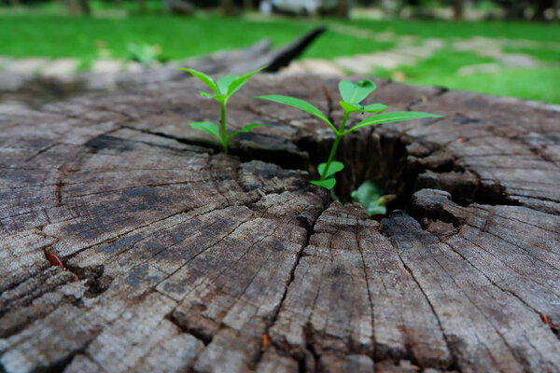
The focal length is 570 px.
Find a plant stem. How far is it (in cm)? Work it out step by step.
Position in the image: (335, 145)
Endpoints: (322, 180), (348, 112)
Size in the image = √((348 − 322)² + (180 − 112)²) = 73 px
Real size ≈ 3.1 cm
Distance = focal length × real size ÷ size in the image = 570 × 3.1 ÷ 73 = 24.2 cm
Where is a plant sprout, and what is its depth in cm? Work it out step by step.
Position in the image: (342, 131)
Endpoints: (256, 97), (441, 116)
Size in the image = √((441 − 256)² + (116 − 97)²) = 186 px
Real size ≈ 8.1 cm
Distance = focal length × real size ÷ size in the image = 570 × 8.1 ÷ 186 = 24.8 cm
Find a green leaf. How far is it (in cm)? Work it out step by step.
Position in the image: (391, 118)
Endpoints: (344, 131), (442, 116)
Size in the image = √((442 − 344)² + (131 − 116)²) = 99 px
Real size ≈ 4.1 cm
Distance = focal length × real size ÷ size in the image = 570 × 4.1 ÷ 99 = 23.6 cm
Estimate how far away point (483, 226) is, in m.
0.22
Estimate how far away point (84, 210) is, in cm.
21.8
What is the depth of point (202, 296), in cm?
18.4
